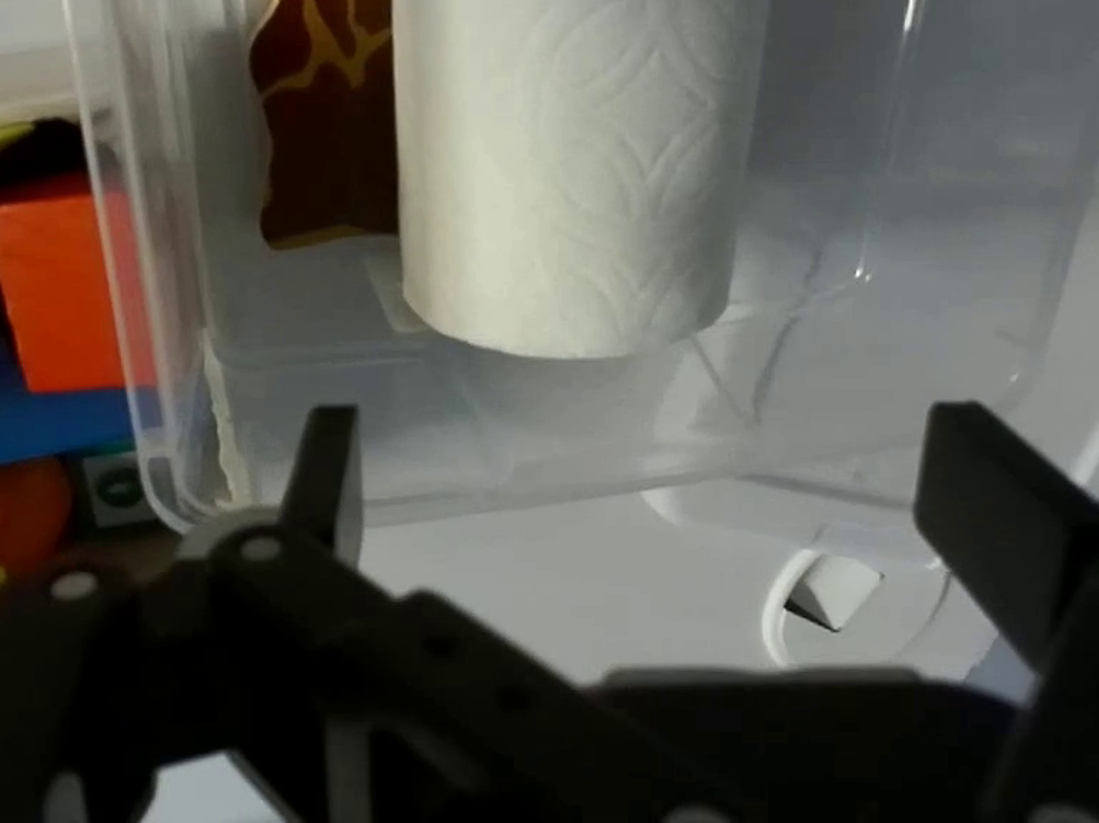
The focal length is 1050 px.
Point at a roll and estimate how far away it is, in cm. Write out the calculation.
Location: (583, 82)
Endpoints: (396, 77), (758, 77)
Span in pixels = 758 − 396 = 362 px
Real span ≈ 7.6 cm
Depth = focal length × real span / span in pixels = 1050 × 7.6 / 362 = 22.0 cm
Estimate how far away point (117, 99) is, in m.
0.214
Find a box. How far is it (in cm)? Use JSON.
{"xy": [825, 151], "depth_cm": 32.8}
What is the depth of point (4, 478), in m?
0.254
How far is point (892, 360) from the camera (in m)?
0.367
